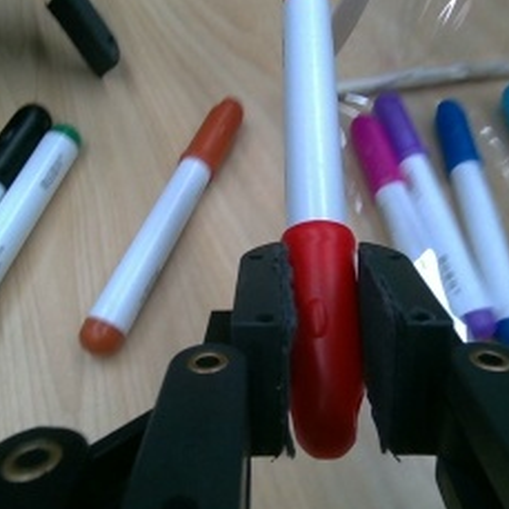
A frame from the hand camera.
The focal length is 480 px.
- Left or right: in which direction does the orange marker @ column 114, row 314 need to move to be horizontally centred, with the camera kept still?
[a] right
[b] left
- [a]
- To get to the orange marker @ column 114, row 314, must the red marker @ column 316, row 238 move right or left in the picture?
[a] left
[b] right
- [a]
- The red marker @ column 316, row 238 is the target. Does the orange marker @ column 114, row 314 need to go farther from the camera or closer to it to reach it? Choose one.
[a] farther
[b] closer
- [b]
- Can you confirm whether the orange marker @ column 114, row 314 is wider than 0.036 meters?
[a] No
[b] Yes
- [a]
